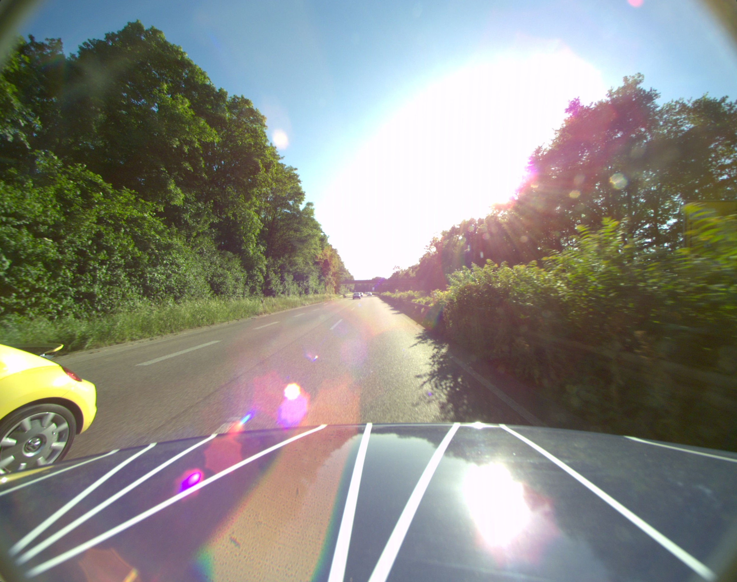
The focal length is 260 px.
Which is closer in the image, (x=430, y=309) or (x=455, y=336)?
(x=455, y=336)

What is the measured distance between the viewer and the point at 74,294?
9.28m

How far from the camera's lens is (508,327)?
5028 mm

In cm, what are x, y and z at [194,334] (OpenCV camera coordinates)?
(-793, 185, 1170)

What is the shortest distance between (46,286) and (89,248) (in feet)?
9.52

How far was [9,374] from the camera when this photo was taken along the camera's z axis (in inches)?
87.6

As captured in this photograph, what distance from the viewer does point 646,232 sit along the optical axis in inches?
830

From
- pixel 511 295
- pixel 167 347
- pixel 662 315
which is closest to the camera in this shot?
pixel 662 315

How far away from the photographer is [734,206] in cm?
1460

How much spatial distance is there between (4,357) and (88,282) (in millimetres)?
10568

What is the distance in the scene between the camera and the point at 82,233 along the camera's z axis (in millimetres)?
10289

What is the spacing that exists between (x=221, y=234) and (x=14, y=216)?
20348mm

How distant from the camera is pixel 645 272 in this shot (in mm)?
2490

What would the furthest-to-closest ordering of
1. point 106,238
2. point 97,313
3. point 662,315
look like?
point 106,238, point 97,313, point 662,315

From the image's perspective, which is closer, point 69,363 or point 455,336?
point 69,363

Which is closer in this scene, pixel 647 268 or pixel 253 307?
pixel 647 268

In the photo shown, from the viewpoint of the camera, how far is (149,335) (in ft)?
32.5

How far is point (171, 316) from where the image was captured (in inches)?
441

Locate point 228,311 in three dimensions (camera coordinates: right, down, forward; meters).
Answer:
(-8.62, 1.06, 15.80)

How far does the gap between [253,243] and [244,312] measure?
410 inches

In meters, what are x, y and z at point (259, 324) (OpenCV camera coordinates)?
(-6.17, 1.74, 14.47)

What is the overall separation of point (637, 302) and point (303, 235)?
128 feet

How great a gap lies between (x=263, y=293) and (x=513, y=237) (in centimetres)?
3044
